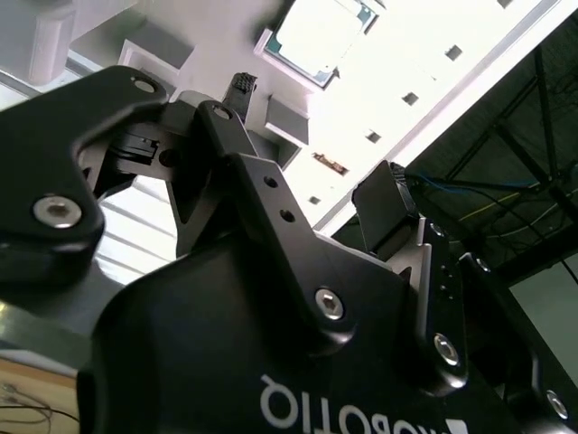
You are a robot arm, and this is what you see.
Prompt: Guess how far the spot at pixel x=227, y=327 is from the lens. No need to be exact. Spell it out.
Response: sixty-five millimetres

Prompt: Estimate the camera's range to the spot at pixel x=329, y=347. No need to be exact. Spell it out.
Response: sixty-seven millimetres

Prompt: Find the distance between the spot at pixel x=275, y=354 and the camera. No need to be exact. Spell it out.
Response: sixty-five millimetres

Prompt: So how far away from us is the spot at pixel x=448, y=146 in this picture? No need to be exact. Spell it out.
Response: one thousand one hundred seventy-one millimetres

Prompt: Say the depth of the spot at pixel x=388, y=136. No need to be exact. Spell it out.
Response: two hundred eighty-nine millimetres

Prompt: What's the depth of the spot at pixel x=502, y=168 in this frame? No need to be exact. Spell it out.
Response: one thousand two hundred twenty-four millimetres

